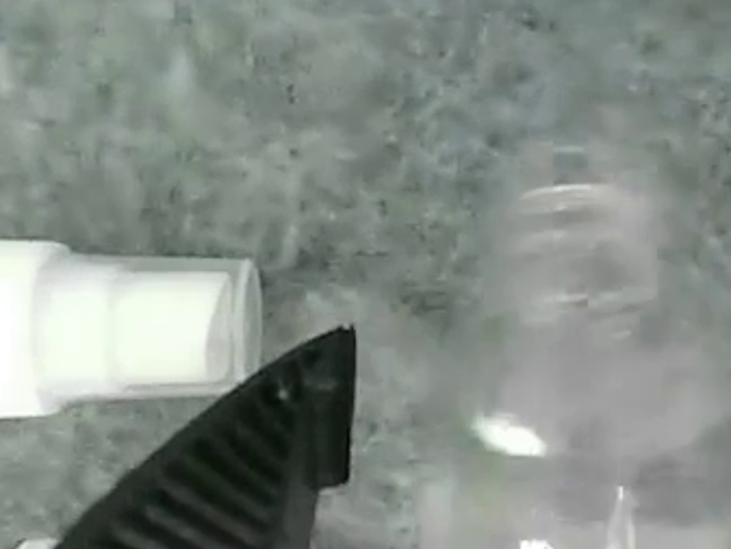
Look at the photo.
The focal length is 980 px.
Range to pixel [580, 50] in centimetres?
12.1 centimetres
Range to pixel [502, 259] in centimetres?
13.4 centimetres
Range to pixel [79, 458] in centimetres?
15.3 centimetres
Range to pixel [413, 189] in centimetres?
13.0 centimetres
